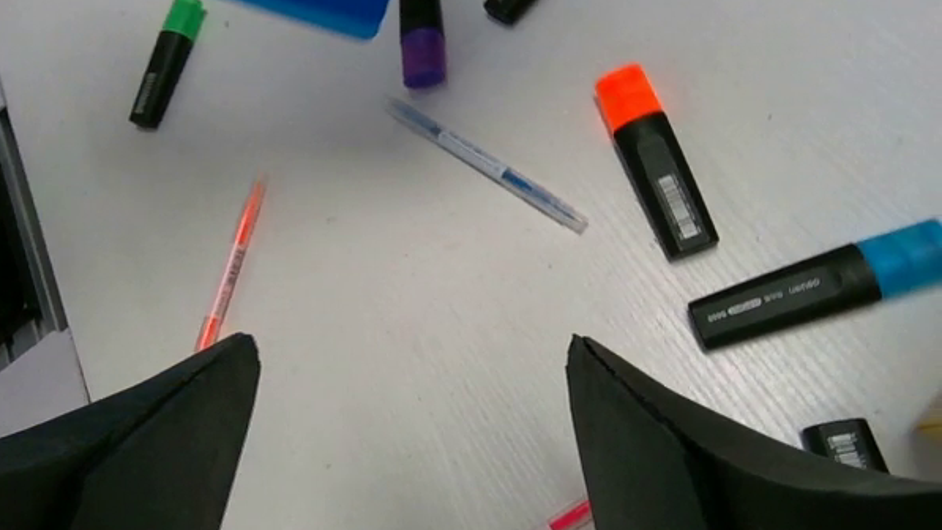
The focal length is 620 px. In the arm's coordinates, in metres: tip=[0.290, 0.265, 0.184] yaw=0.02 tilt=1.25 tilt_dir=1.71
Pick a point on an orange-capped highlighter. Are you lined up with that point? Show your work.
Orange-capped highlighter: at (649, 147)
Spot straight below the gripper: (543, 426)
Offset right in the picture ≈ 0.063 m
Offset up in the picture ≈ 0.131 m
Picture right, in the arm's axes = (cos(yaw), sin(yaw)) = (cos(0.02), sin(0.02)) = (1.000, 0.020)
Picture up, in the arm's axes = (-sin(yaw), cos(yaw)) = (-0.020, 1.000)
Move = offset right * picture right + offset up * picture up = 0.063 * (1.000, 0.020) + 0.131 * (-0.020, 1.000) = (0.060, 0.132) m
New position = tip + move = (0.290, 0.265) + (0.060, 0.132) = (0.350, 0.397) m
Length of the move = sqrt(0.060^2 + 0.132^2) = 0.145 m
Lined up (within 0.02 m)? 0.145 >= 0.02, so no
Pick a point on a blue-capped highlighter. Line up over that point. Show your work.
Blue-capped highlighter: at (887, 265)
Spot straight below the gripper: (543, 426)
Offset right in the picture ≈ 0.151 m
Offset up in the picture ≈ 0.058 m
Picture right, in the arm's axes = (cos(yaw), sin(yaw)) = (cos(0.02), sin(0.02)) = (1.000, 0.020)
Picture up, in the arm's axes = (-sin(yaw), cos(yaw)) = (-0.020, 1.000)
Move = offset right * picture right + offset up * picture up = 0.151 * (1.000, 0.020) + 0.058 * (-0.020, 1.000) = (0.150, 0.061) m
New position = tip + move = (0.290, 0.265) + (0.150, 0.061) = (0.440, 0.326) m
Length of the move = sqrt(0.150^2 + 0.061^2) = 0.162 m
Already lined up (within 0.02 m)? 0.162 >= 0.02, so no
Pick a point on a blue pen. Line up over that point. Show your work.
Blue pen: at (477, 158)
Spot straight below the gripper: (543, 426)
Offset right in the picture ≈ -0.029 m
Offset up in the picture ≈ 0.150 m
Picture right, in the arm's axes = (cos(yaw), sin(yaw)) = (cos(0.02), sin(0.02)) = (1.000, 0.020)
Picture up, in the arm's axes = (-sin(yaw), cos(yaw)) = (-0.020, 1.000)
Move = offset right * picture right + offset up * picture up = -0.029 * (1.000, 0.020) + 0.150 * (-0.020, 1.000) = (-0.032, 0.149) m
New position = tip + move = (0.290, 0.265) + (-0.032, 0.149) = (0.258, 0.414) m
Length of the move = sqrt((-0.032)^2 + 0.149^2) = 0.152 m
Already lined up (within 0.02 m)? 0.152 >= 0.02, so no
